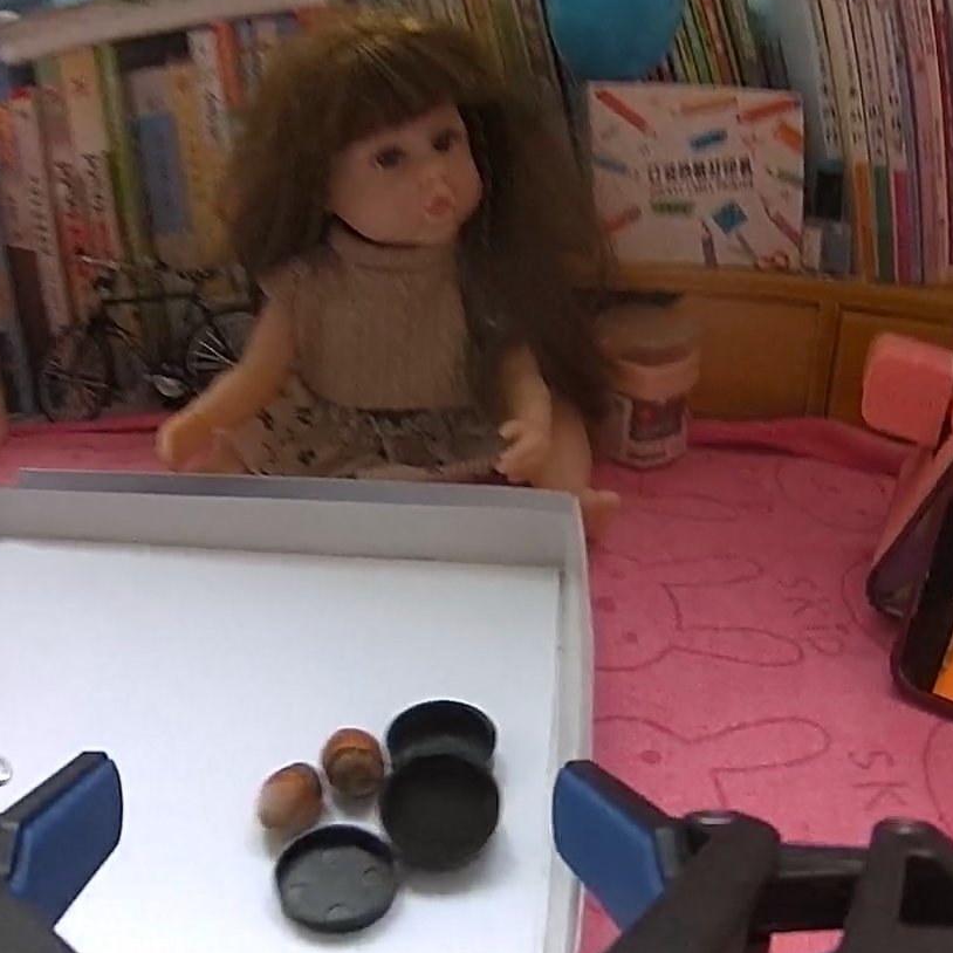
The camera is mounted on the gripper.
Operator: Were the photo reflected across its vertical midline, where would the white shallow box seen at (190, 629) end up, right or left?
Robot: Right
Operator: Where would you grab the white shallow box seen at (190, 629), its left or right side, to pull it in toward the middle of the image?
Robot: Right
